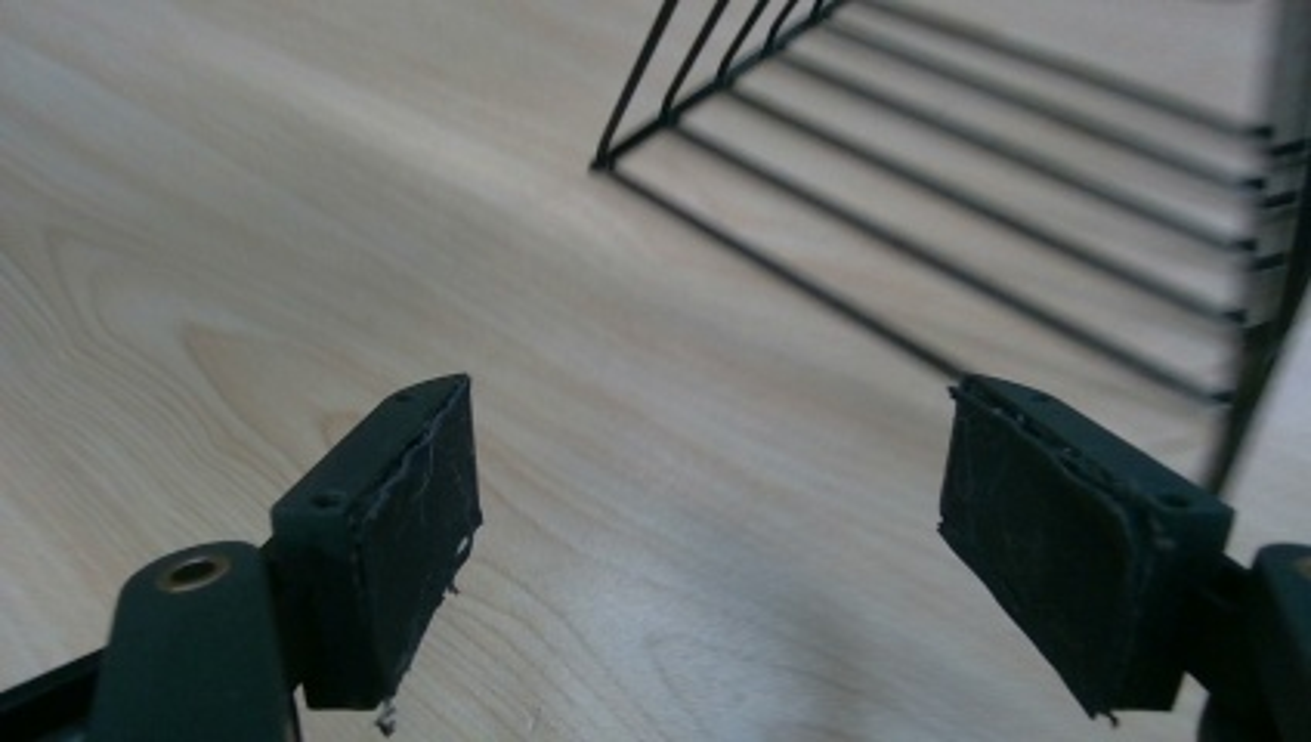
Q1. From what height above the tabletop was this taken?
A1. 5.7 inches

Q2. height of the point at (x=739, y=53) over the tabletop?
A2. 0.0 inches

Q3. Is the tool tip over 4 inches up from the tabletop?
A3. no

